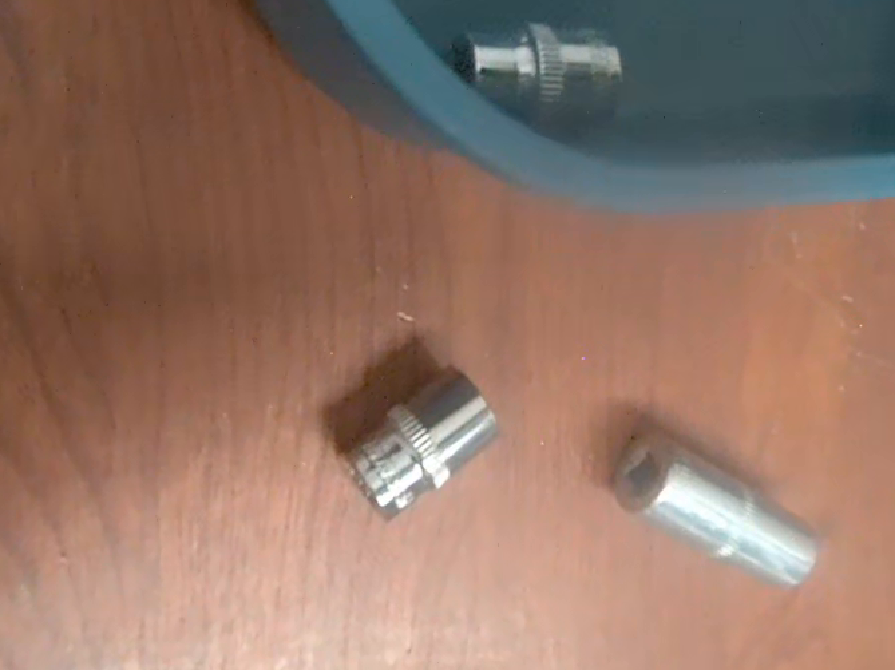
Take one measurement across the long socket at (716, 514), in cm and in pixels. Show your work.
Real size ≈ 5.1 cm
Edge pixels: (623, 453), (809, 575)
Apparent size = √((809 − 623)² + (575 − 453)²) = 222 px
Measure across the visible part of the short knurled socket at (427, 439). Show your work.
Real size ≈ 2.6 cm
Edge pixels: (365, 496), (478, 393)
Apparent size = √((478 − 365)² + (496 − 393)²) = 153 px
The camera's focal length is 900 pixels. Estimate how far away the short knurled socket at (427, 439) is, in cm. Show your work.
Distance from the camera = focal length × real size / apparent size = 900 × 2.6 / 153 = 15.3 cm
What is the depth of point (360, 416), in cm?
16.6
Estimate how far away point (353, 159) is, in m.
0.16
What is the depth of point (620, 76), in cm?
16.3
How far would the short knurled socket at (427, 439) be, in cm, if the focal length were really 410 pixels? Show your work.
Distance from the camera = focal length × real size / apparent size = 410 × 2.6 / 153 = 7.0 cm
